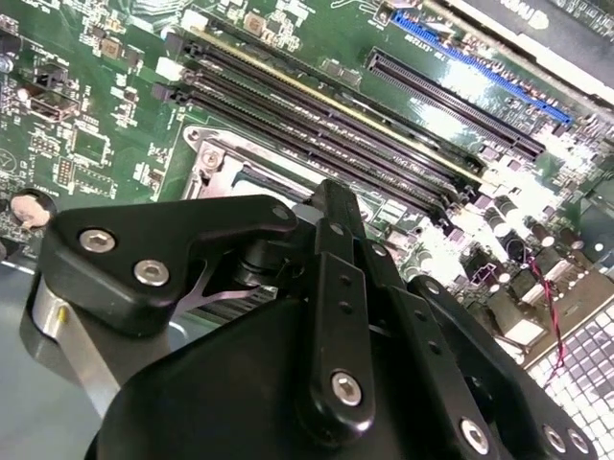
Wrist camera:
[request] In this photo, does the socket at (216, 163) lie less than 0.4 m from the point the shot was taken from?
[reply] yes
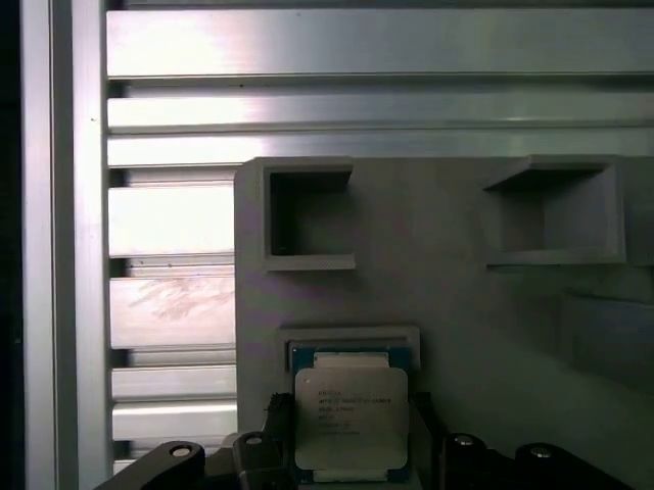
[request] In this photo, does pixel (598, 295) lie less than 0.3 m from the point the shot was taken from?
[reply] yes
